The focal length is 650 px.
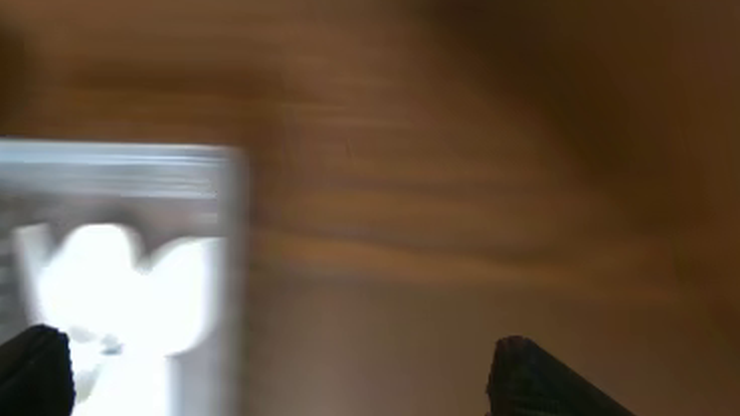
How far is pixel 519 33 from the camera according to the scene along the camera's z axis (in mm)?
334

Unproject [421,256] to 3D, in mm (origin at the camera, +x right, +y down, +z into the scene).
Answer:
(23, 22, 323)

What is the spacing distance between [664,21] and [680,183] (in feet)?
0.267

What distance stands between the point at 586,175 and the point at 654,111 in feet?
0.154

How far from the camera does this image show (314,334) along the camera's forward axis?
1.040 ft

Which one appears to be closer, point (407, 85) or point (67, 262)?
point (67, 262)

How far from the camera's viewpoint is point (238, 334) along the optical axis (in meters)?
0.314

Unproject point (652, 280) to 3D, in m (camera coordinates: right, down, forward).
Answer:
(0.130, 0.033, 0.332)

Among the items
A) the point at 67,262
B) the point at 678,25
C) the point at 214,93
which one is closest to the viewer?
the point at 67,262

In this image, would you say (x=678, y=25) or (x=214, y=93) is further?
(x=678, y=25)

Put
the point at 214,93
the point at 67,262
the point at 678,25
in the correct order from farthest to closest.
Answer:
the point at 678,25, the point at 214,93, the point at 67,262

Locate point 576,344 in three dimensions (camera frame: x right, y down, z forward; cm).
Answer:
(9.4, 6.2, 32.7)

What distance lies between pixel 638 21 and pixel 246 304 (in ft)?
0.785

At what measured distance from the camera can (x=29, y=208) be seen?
30.2cm

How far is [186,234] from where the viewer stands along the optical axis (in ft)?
1.019

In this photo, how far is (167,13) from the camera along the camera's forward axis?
1.048 feet

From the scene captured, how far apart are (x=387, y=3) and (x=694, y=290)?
0.200 m

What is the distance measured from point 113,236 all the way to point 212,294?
5.4 cm

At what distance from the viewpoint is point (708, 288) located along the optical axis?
333mm

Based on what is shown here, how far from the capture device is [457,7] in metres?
0.332

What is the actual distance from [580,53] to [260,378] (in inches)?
8.78

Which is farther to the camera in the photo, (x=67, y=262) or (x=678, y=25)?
(x=678, y=25)

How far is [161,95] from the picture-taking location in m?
0.317
